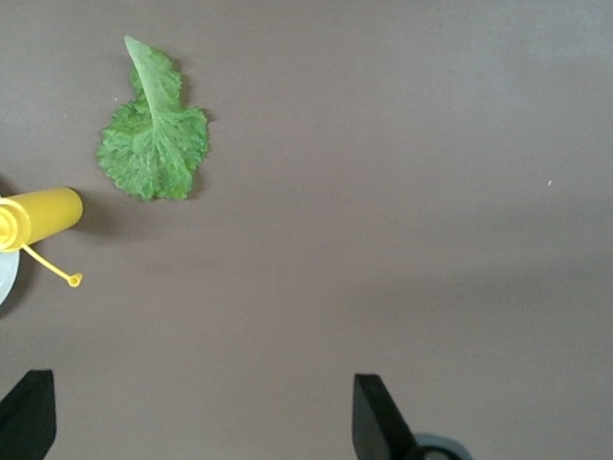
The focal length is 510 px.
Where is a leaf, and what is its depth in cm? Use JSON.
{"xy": [154, 144], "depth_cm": 54.6}
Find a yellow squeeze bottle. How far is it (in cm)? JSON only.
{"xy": [11, 223], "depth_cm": 42.3}
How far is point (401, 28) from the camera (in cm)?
53.4
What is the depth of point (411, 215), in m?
0.558
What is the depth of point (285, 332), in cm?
58.1
